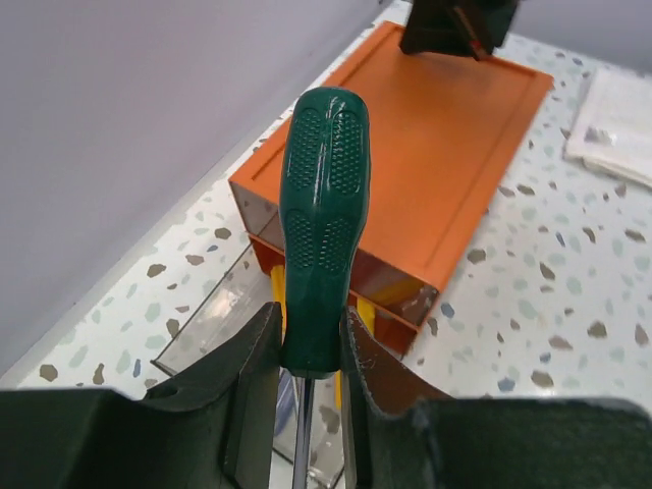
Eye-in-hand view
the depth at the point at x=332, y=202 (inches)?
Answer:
4.9in
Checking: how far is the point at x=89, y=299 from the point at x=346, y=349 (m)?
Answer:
0.396m
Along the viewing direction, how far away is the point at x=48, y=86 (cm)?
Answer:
29.0cm
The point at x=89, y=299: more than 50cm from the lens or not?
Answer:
no
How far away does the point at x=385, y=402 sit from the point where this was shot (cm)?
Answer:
6.5cm
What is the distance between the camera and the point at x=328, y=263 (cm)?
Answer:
12.9cm
